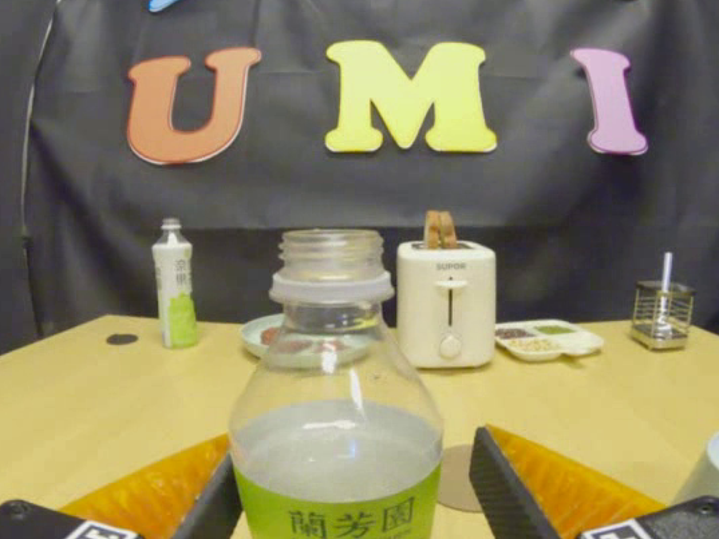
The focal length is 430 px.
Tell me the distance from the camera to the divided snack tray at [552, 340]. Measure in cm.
58.3 cm
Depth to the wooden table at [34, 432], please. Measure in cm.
28.3 cm
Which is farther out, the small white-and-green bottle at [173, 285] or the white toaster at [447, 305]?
The small white-and-green bottle
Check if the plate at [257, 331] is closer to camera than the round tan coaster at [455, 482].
No
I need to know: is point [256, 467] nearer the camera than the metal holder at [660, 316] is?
Yes
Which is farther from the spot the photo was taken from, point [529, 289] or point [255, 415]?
Point [529, 289]
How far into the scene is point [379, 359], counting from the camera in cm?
12.2 cm
